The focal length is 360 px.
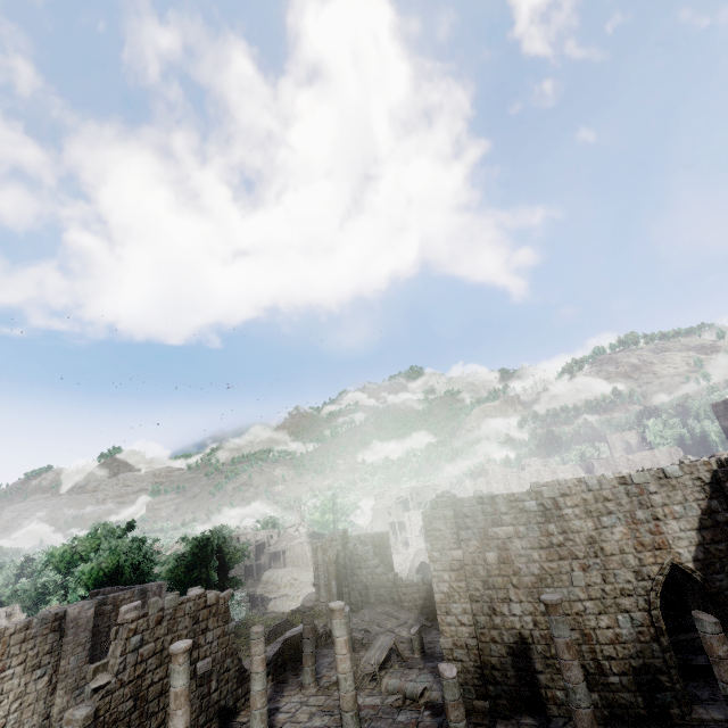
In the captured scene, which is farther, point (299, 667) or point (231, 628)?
point (299, 667)

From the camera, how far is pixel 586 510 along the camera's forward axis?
1320 centimetres

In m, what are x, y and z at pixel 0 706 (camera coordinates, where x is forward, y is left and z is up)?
(17.03, 17.00, -16.05)

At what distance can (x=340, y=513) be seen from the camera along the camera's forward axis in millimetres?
74375

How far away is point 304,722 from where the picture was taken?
13.4m

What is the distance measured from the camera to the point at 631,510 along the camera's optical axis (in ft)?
41.6

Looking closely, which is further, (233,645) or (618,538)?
(233,645)

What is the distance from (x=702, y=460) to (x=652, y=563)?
4411 mm

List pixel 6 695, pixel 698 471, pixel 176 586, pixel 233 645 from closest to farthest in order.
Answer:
pixel 698 471
pixel 233 645
pixel 6 695
pixel 176 586

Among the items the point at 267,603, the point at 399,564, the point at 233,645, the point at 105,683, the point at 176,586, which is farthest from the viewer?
the point at 267,603

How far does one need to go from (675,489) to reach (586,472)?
5817cm

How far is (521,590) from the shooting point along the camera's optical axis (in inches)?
519

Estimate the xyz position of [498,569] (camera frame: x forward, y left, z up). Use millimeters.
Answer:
(13625, -5046, -7685)

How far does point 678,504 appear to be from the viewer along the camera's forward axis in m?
12.2

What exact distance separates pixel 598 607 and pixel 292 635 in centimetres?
1477

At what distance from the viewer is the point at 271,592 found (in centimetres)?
6384

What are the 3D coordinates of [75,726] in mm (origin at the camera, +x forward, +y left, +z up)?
(10055, 7965, -10008)

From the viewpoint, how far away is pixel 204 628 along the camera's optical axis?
14.4 metres

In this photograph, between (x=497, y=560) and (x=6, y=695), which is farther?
(x=6, y=695)

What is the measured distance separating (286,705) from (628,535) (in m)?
14.8

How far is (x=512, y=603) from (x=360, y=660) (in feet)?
29.0

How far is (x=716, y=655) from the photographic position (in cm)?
889

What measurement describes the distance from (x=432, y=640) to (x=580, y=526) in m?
11.5
